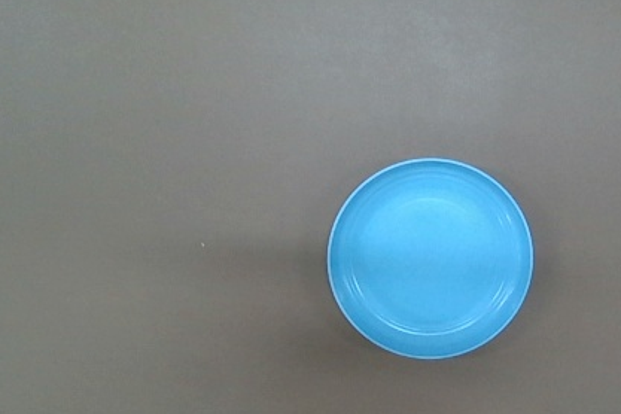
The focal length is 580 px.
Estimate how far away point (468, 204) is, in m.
0.56
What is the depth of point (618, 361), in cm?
59.9
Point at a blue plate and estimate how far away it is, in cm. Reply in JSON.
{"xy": [431, 240], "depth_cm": 56.6}
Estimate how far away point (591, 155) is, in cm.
55.6
